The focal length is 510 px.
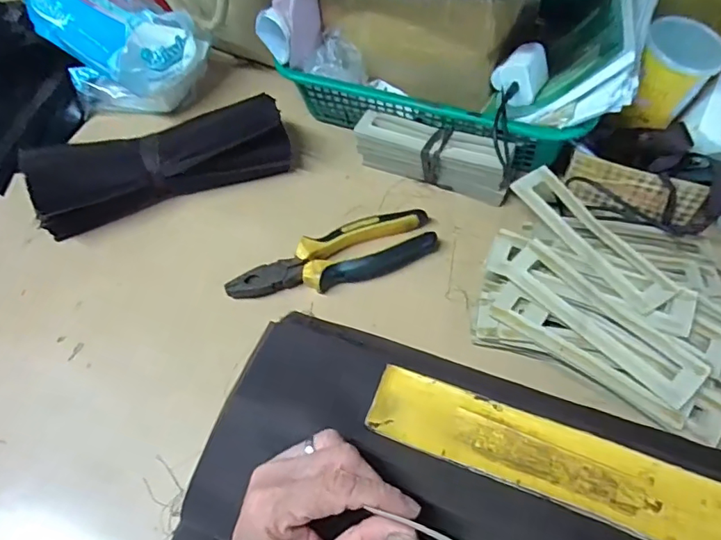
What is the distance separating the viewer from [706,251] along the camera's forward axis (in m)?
0.471

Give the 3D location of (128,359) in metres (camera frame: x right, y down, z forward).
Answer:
(-0.214, 0.083, 0.470)

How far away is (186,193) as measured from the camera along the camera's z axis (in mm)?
562

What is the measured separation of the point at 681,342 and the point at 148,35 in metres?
0.601

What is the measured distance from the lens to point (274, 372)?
0.364 m

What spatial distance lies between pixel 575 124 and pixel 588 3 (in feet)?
0.722

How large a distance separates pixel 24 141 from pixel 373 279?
504mm

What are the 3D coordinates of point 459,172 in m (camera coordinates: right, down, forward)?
(0.102, -0.100, 0.525)

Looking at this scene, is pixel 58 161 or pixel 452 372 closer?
pixel 452 372

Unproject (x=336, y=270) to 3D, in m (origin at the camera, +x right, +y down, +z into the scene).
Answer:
(-0.022, 0.000, 0.471)

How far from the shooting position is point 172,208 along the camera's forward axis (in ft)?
1.843

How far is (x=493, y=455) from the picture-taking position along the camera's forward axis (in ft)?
1.065

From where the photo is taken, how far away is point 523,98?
0.496 m

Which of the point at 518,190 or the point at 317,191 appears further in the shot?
the point at 317,191

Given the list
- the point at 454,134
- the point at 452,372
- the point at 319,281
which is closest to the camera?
the point at 452,372

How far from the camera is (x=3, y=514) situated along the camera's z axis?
0.412 m

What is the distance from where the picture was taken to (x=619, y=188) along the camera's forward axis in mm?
502

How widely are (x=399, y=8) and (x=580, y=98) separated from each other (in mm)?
207

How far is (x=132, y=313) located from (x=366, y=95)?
0.325 m

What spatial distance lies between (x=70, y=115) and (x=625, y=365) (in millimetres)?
707

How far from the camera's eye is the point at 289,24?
53.1 centimetres

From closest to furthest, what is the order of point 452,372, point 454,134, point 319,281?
point 452,372 → point 319,281 → point 454,134
